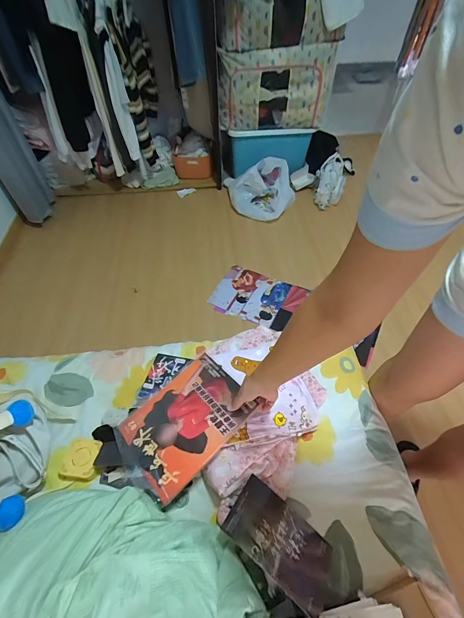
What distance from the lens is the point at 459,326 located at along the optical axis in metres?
0.53

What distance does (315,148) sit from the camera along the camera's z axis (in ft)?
5.77

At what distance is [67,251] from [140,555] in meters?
1.51

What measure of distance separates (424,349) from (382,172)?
0.50 meters

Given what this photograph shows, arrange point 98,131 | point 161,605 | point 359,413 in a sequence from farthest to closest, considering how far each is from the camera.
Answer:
point 98,131, point 359,413, point 161,605

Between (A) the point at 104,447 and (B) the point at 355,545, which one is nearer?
(B) the point at 355,545

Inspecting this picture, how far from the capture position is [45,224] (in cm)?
172.4

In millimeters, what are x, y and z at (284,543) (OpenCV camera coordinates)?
(100, 442, 569)

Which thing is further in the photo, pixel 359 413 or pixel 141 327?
pixel 141 327

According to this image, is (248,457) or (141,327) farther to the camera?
(141,327)

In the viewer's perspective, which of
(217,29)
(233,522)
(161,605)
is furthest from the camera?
(217,29)

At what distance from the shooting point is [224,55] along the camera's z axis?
4.219 ft

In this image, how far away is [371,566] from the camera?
0.59 metres

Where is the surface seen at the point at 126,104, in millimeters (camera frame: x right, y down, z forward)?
(-511, -996, 1469)

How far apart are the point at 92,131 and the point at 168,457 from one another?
73.34 inches

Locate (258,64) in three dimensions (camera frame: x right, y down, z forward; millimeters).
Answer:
(116, -1072, 1323)

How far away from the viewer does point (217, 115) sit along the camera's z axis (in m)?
1.57

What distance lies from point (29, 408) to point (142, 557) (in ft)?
1.31

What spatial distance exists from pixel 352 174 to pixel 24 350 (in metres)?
2.20

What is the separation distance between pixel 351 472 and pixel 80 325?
4.627 ft

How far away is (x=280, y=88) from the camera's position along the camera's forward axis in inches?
57.13

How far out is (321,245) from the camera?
5.926 feet

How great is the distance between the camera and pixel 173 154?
1857 millimetres
